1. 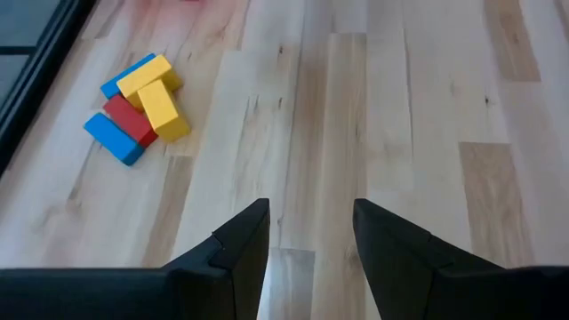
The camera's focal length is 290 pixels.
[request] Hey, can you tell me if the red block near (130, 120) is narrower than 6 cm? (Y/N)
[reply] Y
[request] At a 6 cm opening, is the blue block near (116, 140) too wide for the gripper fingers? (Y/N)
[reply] N
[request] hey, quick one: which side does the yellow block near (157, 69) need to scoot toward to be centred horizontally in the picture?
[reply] right
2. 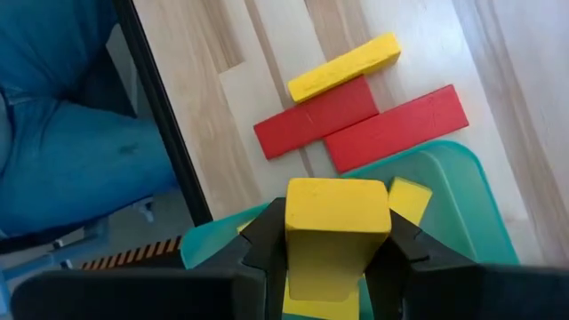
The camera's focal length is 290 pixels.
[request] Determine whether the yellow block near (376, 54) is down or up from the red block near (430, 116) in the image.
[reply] up
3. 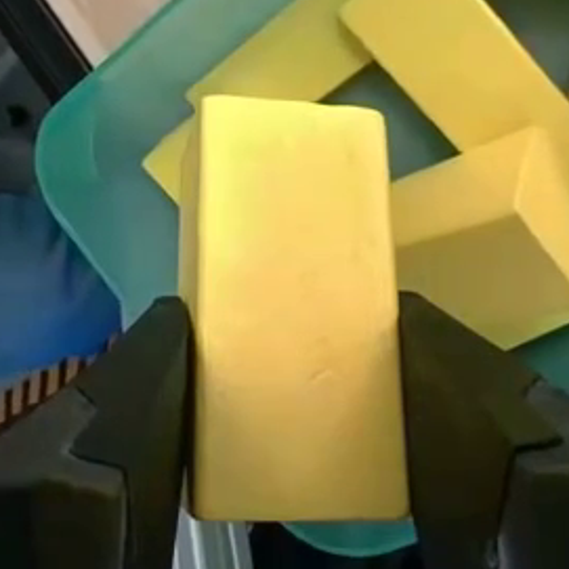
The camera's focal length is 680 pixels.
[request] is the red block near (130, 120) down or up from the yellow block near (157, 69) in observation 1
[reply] down
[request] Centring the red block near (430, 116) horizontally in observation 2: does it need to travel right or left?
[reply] left
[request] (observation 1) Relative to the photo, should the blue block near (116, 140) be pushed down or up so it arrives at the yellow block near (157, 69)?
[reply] up
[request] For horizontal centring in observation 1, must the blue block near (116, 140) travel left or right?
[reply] right
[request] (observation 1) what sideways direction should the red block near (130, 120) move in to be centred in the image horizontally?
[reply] right
